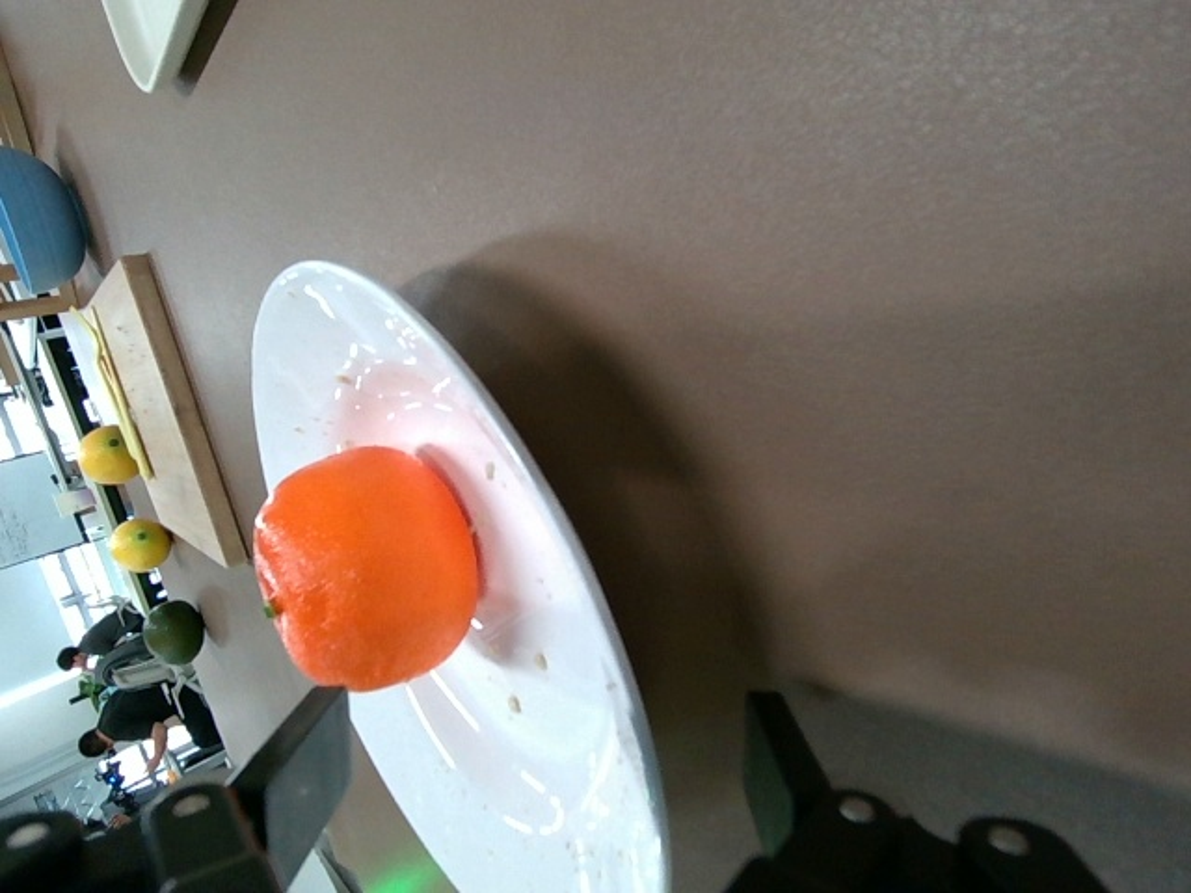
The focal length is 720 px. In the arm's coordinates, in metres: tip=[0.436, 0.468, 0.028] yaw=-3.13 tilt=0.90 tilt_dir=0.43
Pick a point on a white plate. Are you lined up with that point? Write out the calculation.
White plate: at (514, 754)
Where the gripper would land if it went straight down: (647, 650)
Error right in the picture ≈ -0.051 m
Error up in the picture ≈ -0.072 m
Picture right, in the arm's axes = (cos(yaw), sin(yaw)) = (cos(-3.13), sin(-3.13)) = (-1.000, -0.012)
Picture up, in the arm's axes = (-sin(yaw), cos(yaw)) = (0.012, -1.000)
Move = error right * picture right + error up * picture up = -0.051 * (-1.000, -0.012) + (-0.072) * (0.012, -1.000) = (0.050, 0.073) m
Target = tip + move = (0.436, 0.468) + (0.050, 0.073) = (0.486, 0.541) m
Length of the move = sqrt(0.050^2 + 0.073^2) = 0.088 m
Lined up (within 0.02 m)? 0.088 >= 0.02, so no
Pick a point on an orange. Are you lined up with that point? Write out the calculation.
Orange: at (365, 562)
Where the gripper would land if it went straight down: (647, 650)
Error right in the picture ≈ -0.065 m
Error up in the picture ≈ 0.013 m
Picture right, in the arm's axes = (cos(yaw), sin(yaw)) = (cos(-3.13), sin(-3.13)) = (-1.000, -0.012)
Picture up, in the arm's axes = (-sin(yaw), cos(yaw)) = (0.012, -1.000)
Move = error right * picture right + error up * picture up = -0.065 * (-1.000, -0.012) + 0.013 * (0.012, -1.000) = (0.065, -0.012) m
Target = tip + move = (0.436, 0.468) + (0.065, -0.012) = (0.501, 0.456) m
Length of the move = sqrt(0.065^2 + (-0.012)^2) = 0.066 m
Lined up (within 0.02 m)? 0.066 >= 0.02, so no
